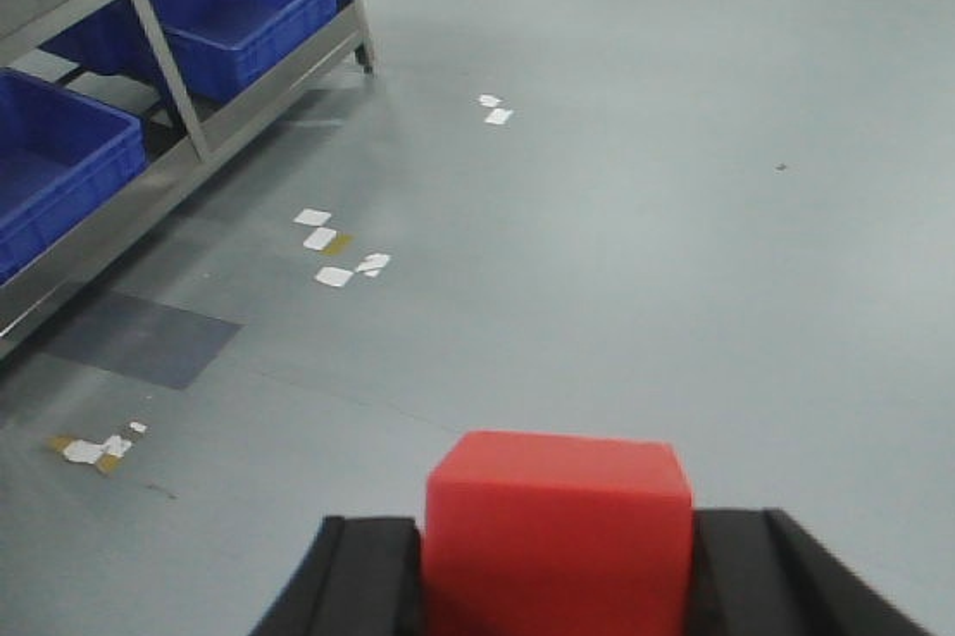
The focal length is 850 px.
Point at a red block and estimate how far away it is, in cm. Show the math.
Position in the image: (555, 583)
Edges: (423, 580), (685, 599)
Span in pixels = √((685 - 423)² + (599 - 580)²) = 263 px
Real span ≈ 4.1 cm
Depth = focal length × real span / span in pixels = 850 × 4.1 / 263 = 13.3 cm
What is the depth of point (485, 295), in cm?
155.2
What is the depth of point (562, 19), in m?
2.308
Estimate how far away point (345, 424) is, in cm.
136.9
